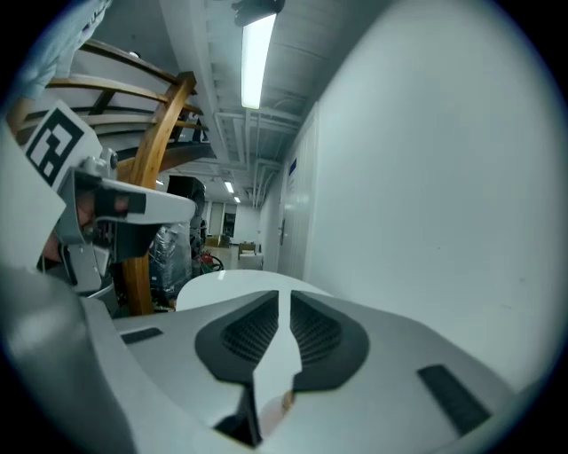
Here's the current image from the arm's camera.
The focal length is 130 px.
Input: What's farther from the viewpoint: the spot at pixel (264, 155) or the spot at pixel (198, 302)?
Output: spot at pixel (264, 155)
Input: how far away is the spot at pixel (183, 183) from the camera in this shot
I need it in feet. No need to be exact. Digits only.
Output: 5
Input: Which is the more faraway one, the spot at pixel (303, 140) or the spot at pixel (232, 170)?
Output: spot at pixel (232, 170)
